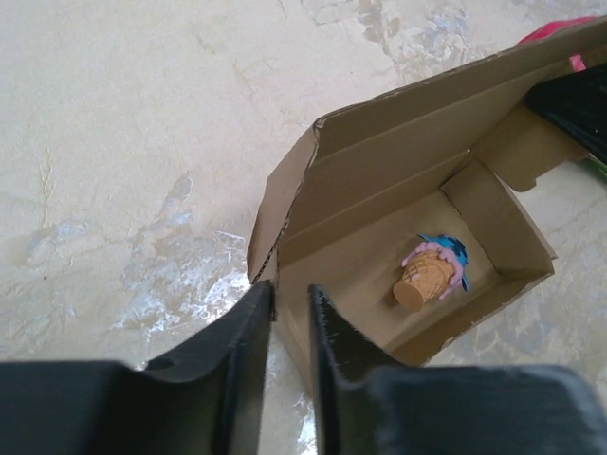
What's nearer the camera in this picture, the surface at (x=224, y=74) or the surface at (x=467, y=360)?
the surface at (x=467, y=360)

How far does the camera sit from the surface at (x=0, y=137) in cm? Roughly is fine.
About 27 cm.

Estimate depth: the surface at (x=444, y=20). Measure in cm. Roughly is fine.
38 cm or so.

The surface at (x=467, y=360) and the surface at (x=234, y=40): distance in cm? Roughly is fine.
The distance is about 33 cm.

